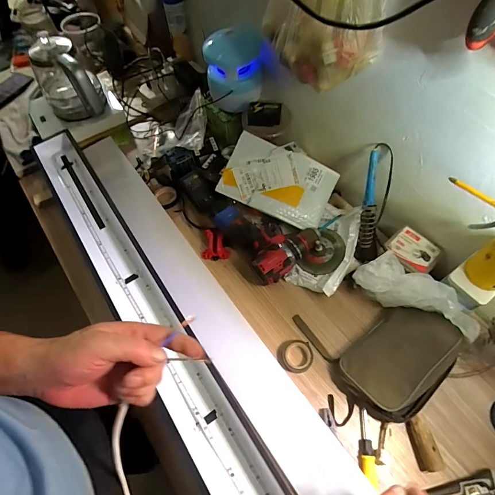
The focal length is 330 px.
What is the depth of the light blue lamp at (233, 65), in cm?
73.1
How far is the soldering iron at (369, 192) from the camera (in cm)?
63.7
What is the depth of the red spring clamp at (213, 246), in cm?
69.5
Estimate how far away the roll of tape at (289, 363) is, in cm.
58.7
